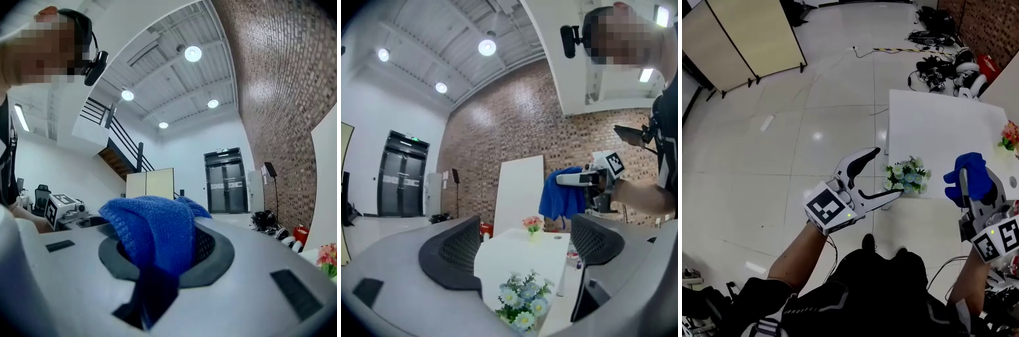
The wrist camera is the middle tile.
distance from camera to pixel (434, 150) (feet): 14.0
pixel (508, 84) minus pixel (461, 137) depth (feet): -2.0
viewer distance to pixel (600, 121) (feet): 3.9
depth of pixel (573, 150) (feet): 4.6
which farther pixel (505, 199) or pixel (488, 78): pixel (488, 78)
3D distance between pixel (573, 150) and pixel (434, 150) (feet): 17.9
